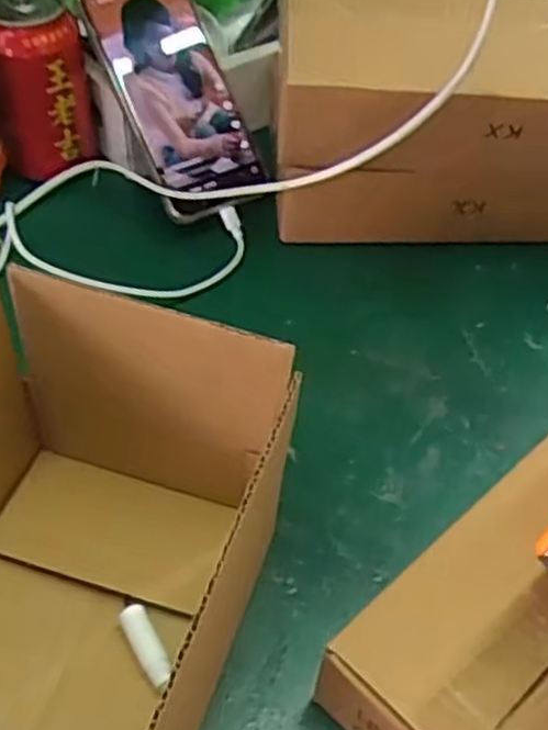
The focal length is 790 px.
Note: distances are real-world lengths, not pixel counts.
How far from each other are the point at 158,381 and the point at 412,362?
0.639ft

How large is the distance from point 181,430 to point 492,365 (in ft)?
0.70

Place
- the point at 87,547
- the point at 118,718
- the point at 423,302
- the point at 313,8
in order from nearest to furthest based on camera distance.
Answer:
the point at 118,718, the point at 87,547, the point at 313,8, the point at 423,302

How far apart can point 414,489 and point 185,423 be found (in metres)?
0.14

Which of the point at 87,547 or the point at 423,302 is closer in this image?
the point at 87,547

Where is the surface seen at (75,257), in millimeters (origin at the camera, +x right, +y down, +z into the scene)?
(-145, -77, 589)

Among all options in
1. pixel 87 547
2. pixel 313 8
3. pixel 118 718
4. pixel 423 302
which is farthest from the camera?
pixel 423 302

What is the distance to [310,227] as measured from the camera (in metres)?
0.56

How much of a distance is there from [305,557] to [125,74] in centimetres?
33.7

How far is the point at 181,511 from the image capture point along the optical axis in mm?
411

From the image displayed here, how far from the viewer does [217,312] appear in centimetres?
51.4

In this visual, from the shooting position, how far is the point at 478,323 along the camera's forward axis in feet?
1.71

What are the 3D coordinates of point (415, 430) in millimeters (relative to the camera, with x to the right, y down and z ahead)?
(83, 39, 461)

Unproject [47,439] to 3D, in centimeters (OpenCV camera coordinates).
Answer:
(-12.1, 4.0, 42.3)

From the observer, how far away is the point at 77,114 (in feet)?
1.83

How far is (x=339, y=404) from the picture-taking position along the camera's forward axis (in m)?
0.47

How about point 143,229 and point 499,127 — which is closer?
point 499,127

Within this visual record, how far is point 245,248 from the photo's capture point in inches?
21.51

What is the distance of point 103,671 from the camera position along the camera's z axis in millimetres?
356

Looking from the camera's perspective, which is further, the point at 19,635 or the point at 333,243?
the point at 333,243

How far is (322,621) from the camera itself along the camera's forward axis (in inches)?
14.93

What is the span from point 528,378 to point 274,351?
23.0 cm

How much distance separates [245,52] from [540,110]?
22.8cm
